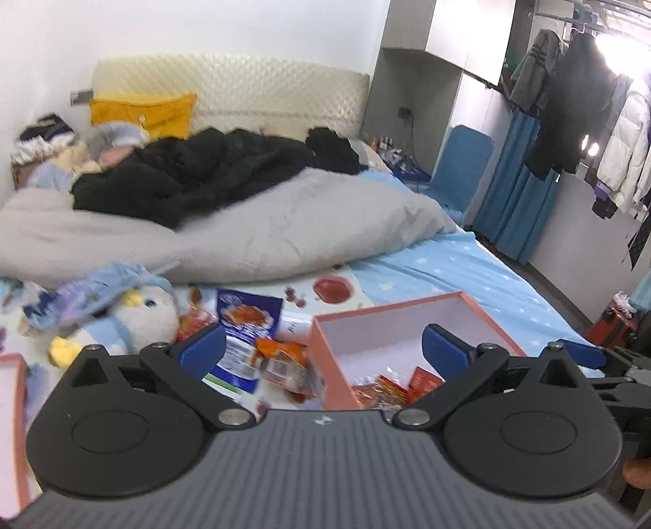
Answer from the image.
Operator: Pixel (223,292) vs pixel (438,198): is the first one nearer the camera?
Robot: Yes.
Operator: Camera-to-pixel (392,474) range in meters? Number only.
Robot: 0.043
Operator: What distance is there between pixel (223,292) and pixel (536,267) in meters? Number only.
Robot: 2.590
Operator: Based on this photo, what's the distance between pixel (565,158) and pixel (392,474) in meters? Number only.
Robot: 1.763
